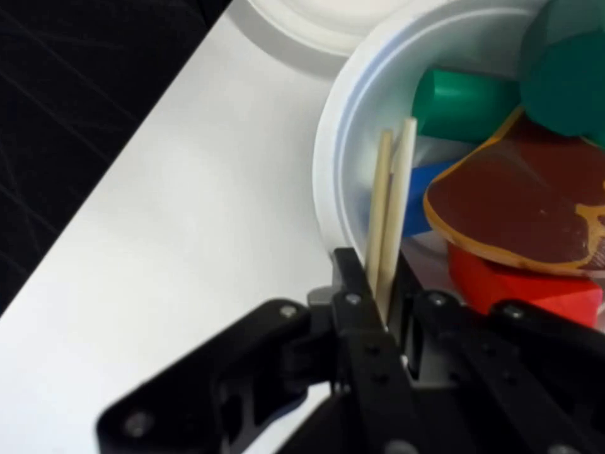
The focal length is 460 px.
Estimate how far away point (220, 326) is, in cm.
23.9
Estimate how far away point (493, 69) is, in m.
0.207
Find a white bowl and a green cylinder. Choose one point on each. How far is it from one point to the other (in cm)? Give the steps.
White bowl: pixel (462, 36), depth ~ 19.4 cm
Green cylinder: pixel (465, 103), depth ~ 19.7 cm
Offset in the image plane ~ 2.7 cm
Depth offset = 19.7 - 19.4 = 0.3 cm
Distance = sqrt(offset in the image plane**2 + depth offset**2) = sqrt(2.7**2 + 0.3**2) = 2.7 cm
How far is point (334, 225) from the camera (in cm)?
18.5
